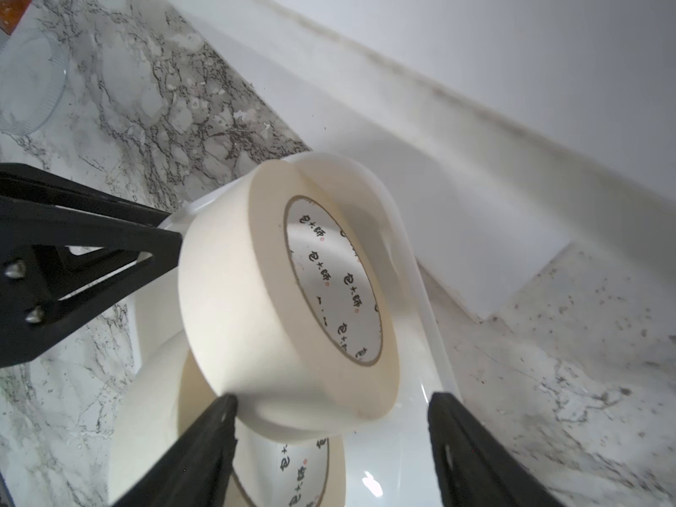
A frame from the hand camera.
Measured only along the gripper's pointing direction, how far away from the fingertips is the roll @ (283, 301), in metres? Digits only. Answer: 0.005
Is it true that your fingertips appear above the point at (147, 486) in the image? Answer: yes
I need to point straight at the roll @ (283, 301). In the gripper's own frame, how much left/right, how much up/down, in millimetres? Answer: left by 13 / up by 39
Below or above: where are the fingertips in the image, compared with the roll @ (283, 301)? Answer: below
